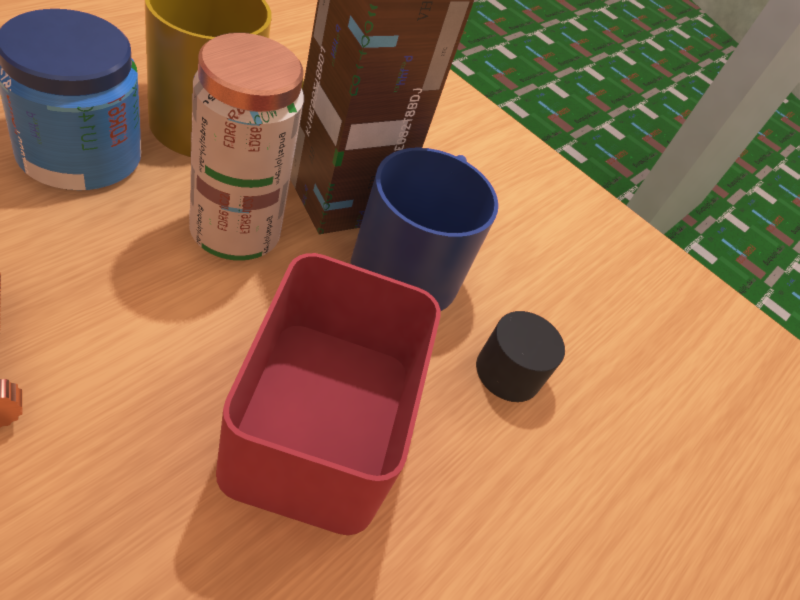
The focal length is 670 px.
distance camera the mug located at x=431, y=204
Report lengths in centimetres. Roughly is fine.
53 centimetres

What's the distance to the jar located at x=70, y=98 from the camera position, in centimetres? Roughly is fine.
44 centimetres

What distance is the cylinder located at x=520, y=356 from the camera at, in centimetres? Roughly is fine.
45 centimetres

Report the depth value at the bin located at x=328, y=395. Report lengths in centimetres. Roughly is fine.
44 centimetres

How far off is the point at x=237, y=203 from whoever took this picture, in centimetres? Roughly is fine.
44 centimetres

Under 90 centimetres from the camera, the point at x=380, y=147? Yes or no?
yes

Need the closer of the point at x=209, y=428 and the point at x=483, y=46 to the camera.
the point at x=209, y=428

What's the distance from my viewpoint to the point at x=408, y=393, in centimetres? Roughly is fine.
41 centimetres

